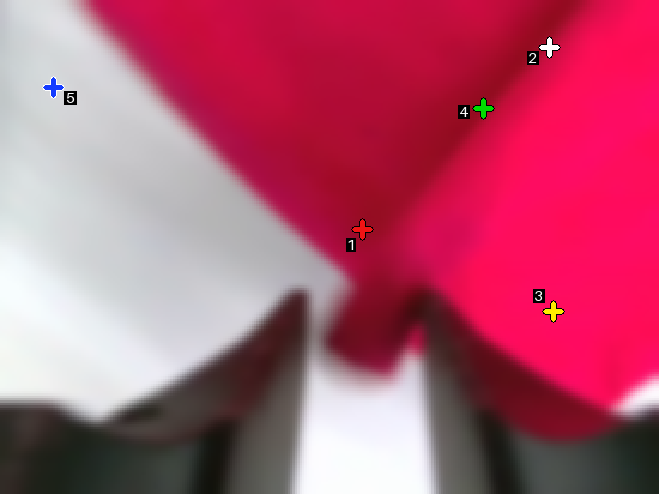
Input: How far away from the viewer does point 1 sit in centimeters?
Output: 19.5
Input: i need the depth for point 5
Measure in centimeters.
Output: 22.0
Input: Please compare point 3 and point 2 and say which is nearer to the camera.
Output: point 2
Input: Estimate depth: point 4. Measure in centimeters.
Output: 15.5
